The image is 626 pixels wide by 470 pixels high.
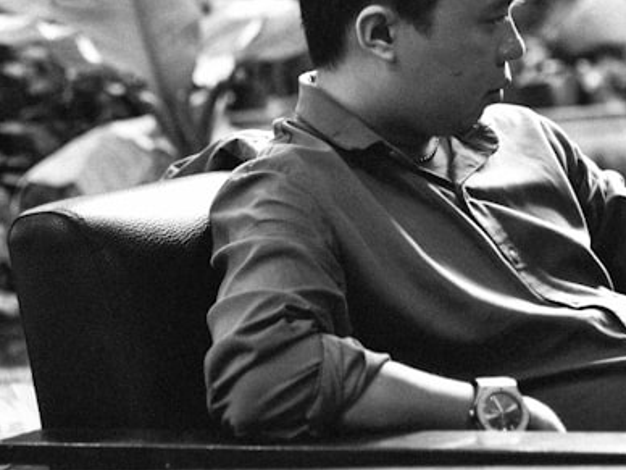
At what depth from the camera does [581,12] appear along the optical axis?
26.3 ft

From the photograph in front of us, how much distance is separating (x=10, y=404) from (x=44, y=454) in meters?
1.91

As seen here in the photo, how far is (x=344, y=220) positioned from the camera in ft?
5.90

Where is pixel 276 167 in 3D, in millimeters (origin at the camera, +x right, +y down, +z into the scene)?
(-37, -70, 1817)

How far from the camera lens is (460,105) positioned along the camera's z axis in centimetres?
185

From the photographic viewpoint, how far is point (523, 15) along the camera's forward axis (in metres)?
8.25

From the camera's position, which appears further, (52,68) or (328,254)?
(52,68)

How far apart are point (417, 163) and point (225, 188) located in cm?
21

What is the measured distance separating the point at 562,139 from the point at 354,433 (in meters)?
0.62

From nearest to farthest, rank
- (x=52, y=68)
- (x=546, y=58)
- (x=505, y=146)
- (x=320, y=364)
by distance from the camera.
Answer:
(x=320, y=364)
(x=505, y=146)
(x=52, y=68)
(x=546, y=58)

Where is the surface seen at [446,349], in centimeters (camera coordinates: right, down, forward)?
(14, 12, 184)

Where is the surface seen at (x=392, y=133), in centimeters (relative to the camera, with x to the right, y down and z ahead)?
(9, -11, 189)

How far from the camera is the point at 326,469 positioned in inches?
61.4

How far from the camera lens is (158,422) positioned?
182 centimetres

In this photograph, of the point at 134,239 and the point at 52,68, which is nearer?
the point at 134,239

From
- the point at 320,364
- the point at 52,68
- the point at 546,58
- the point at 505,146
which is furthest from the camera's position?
the point at 546,58

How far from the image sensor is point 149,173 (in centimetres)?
500

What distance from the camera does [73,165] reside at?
15.5ft

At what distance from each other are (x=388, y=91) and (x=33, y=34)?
131 inches

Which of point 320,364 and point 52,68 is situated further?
point 52,68

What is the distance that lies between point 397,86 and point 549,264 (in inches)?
11.1

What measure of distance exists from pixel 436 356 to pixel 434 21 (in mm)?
348

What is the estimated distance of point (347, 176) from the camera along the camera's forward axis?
182 centimetres
